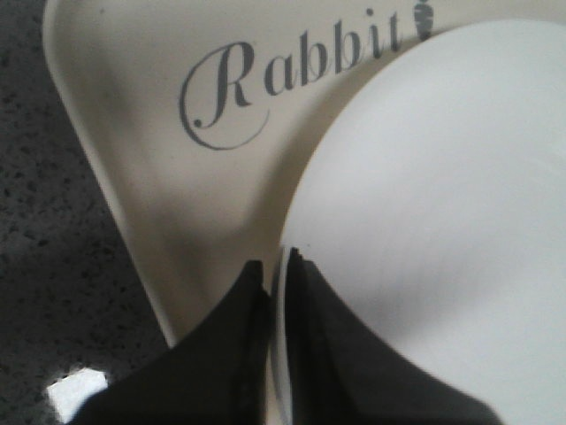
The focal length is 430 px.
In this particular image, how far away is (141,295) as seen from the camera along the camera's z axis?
5.29 inches

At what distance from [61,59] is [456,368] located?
6.70 inches

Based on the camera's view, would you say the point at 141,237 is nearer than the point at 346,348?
No

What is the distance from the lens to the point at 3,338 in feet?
0.411

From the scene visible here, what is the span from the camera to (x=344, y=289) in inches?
5.96

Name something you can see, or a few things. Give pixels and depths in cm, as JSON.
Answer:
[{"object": "plate", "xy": [442, 177], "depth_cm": 16.3}, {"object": "tray", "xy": [116, 116], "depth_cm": 13.4}]

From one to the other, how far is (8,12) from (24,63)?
0.016 m

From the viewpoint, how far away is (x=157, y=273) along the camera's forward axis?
13.5 cm

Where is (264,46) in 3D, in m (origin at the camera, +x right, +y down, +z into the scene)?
(-0.006, -0.049, 0.146)

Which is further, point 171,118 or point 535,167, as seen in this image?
point 535,167

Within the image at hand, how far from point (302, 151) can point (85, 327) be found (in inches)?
3.39

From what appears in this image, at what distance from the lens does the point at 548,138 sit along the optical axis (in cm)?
17.4

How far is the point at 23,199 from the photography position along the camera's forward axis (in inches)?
5.09

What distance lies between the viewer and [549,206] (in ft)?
0.579

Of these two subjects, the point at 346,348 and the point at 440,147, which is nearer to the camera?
the point at 346,348

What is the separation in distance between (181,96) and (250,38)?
0.031 meters

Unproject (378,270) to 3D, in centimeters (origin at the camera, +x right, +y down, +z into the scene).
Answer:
(3.4, 2.8, 15.6)

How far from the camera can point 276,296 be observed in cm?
13.5
